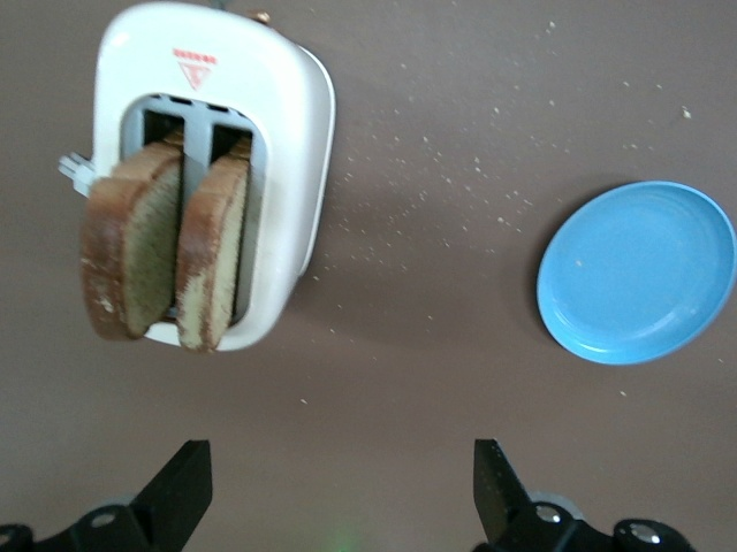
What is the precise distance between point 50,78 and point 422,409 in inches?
19.87

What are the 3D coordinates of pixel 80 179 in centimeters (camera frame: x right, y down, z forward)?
(-26.8, -9.2, 40.5)

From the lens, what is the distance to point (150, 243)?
0.253 m

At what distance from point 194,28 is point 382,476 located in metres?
0.522

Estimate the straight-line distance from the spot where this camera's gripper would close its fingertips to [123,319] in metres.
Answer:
0.147

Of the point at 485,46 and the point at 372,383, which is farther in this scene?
the point at 372,383

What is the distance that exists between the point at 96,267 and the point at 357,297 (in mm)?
291

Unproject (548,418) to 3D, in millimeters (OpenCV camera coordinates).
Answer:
(214, 167, 538)

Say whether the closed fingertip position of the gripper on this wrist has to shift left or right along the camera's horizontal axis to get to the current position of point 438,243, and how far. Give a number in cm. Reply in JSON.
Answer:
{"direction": "right", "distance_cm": 7.8}

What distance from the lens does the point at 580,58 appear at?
396mm

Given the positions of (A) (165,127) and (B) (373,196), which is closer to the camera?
(A) (165,127)

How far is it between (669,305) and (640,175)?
0.483 feet

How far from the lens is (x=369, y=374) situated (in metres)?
0.515

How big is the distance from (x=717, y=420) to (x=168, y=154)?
0.656 metres

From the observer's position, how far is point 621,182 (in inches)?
17.16

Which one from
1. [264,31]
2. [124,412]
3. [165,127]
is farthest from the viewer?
[124,412]

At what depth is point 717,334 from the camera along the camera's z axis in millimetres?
498

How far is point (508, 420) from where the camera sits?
0.539 meters

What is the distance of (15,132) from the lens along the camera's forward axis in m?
0.417

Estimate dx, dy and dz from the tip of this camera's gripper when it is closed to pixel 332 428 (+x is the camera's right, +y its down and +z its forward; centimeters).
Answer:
(-3.9, 11.8, 37.9)

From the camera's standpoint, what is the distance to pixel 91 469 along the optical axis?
0.567 meters

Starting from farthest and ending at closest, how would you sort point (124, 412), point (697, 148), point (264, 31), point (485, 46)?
point (124, 412) → point (697, 148) → point (485, 46) → point (264, 31)

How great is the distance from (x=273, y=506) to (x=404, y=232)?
0.410m

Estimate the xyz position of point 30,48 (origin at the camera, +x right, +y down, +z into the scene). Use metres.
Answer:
(-0.302, -0.205, 0.392)

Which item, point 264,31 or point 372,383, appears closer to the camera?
point 264,31

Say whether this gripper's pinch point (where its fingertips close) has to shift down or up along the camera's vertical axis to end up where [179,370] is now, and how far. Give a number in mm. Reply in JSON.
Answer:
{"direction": "down", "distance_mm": 42}

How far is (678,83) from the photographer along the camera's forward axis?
40.3 cm
